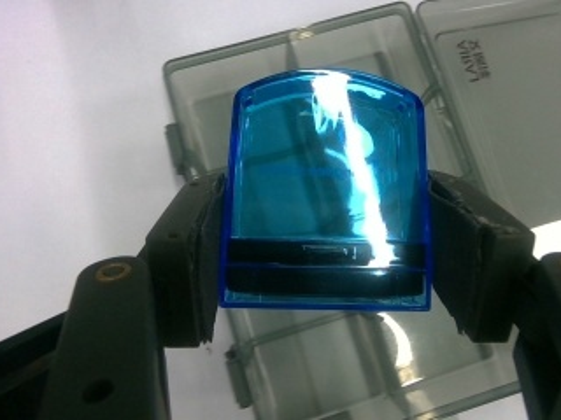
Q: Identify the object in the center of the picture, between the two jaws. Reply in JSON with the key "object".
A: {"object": "translucent blue plastic case"}
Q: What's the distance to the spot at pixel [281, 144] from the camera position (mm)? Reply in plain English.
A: About 88 mm.
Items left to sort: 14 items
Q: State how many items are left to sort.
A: 14 items
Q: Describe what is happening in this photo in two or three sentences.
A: Two black gripper jaws hold a shiny, translucent blue plastic case in the middle of the view. Beneath it is an open, clear greyish plastic box with divided compartments, resting on a white surface.
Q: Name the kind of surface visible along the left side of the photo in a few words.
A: A plain white surface
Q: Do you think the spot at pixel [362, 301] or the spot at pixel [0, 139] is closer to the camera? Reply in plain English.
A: The spot at pixel [362, 301] is closest.
